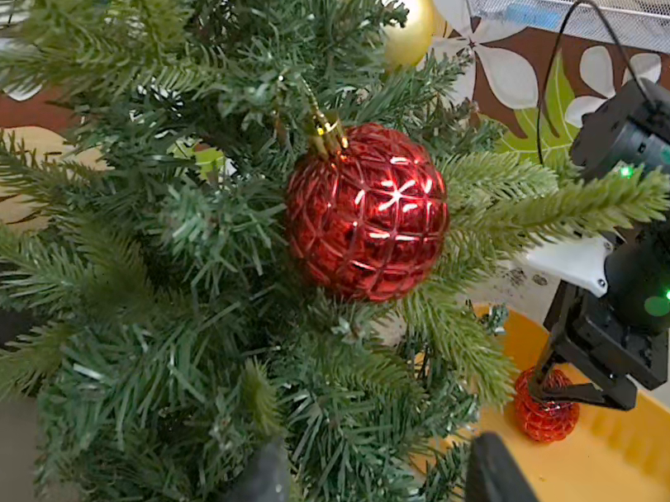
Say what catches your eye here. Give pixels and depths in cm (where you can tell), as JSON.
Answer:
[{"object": "faceted red ball", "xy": [368, 214], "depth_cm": 16.2}, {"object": "gold ball", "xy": [411, 44]}]

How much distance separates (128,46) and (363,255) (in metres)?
0.088

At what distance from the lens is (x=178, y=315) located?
0.699ft

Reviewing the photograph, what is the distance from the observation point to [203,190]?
175 mm

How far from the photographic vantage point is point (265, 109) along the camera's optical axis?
0.487 ft

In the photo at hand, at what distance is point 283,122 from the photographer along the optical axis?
0.168m

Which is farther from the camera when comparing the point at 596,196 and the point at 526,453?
the point at 526,453

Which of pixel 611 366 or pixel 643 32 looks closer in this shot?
pixel 611 366

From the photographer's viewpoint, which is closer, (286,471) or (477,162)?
(286,471)

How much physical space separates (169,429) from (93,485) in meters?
0.036

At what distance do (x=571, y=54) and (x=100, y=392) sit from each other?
74.6 centimetres

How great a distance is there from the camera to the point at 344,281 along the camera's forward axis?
0.556ft

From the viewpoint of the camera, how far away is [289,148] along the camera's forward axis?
0.601 ft

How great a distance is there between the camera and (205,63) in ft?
0.634

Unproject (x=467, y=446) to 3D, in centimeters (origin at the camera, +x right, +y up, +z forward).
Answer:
(6.0, -7.9, 26.0)

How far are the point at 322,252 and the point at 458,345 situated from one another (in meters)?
0.068

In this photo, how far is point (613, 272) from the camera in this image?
36.8cm

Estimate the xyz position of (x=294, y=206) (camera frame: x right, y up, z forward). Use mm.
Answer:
(-12, 14, 173)
